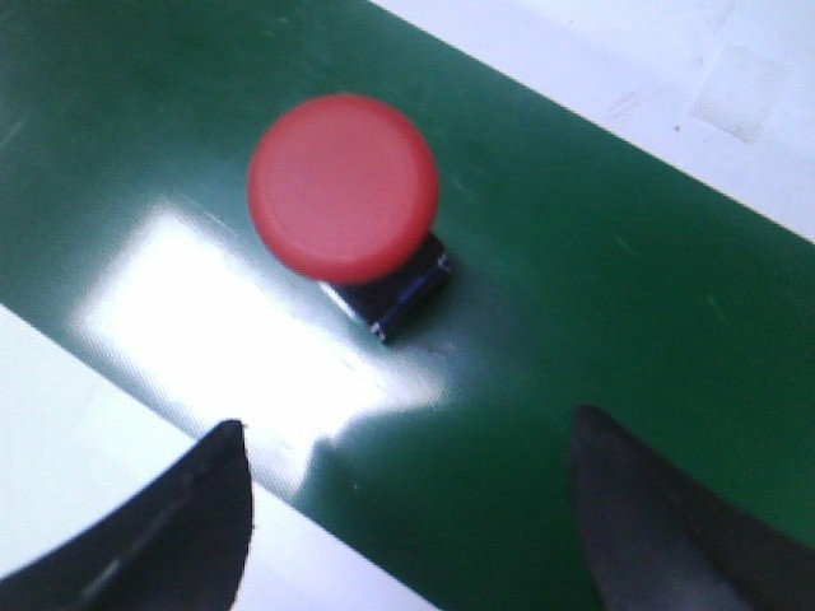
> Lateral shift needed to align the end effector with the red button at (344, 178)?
0.6 in to the left
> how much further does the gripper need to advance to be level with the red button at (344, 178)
0.7 in
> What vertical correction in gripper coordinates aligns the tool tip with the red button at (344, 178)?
1.9 in up
